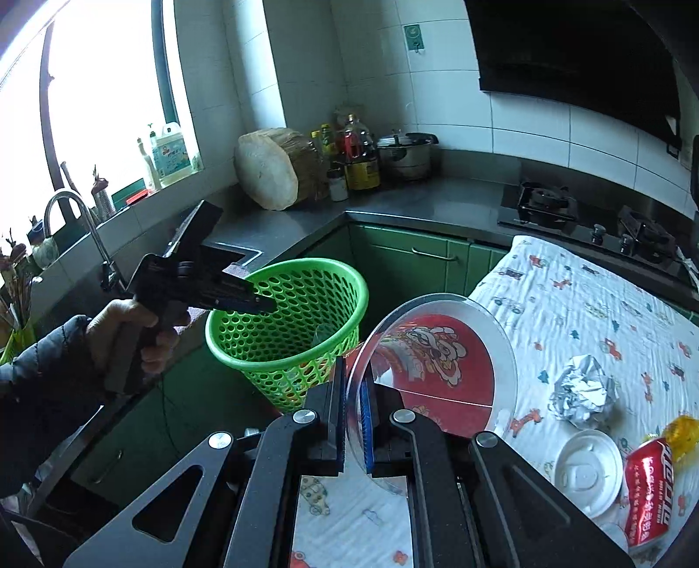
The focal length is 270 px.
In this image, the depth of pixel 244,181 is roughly 94 centimetres.
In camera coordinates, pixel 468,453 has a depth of 6 centimetres.
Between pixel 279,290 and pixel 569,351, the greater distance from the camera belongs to pixel 279,290.
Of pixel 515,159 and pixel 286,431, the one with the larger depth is pixel 515,159.
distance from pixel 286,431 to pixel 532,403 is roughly 28 centimetres
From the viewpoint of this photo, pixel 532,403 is 23 centimetres away.
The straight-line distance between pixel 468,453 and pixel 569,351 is 32 centimetres.
